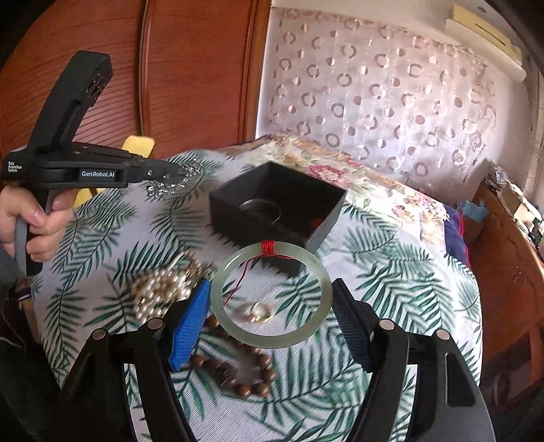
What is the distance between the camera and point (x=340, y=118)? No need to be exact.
Roughly 174cm.
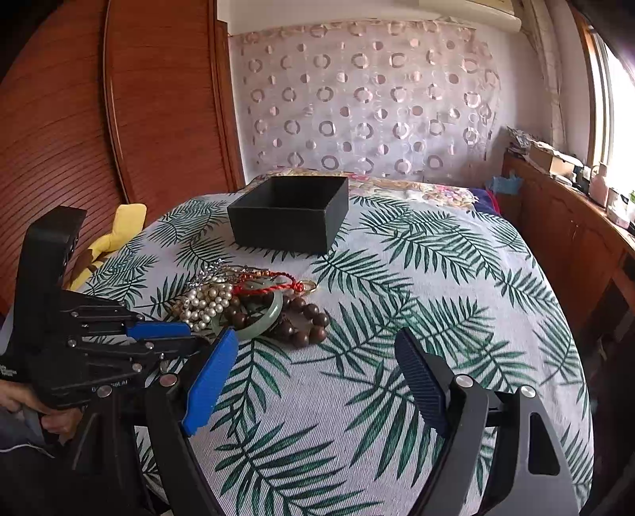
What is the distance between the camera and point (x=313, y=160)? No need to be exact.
Roughly 211cm.
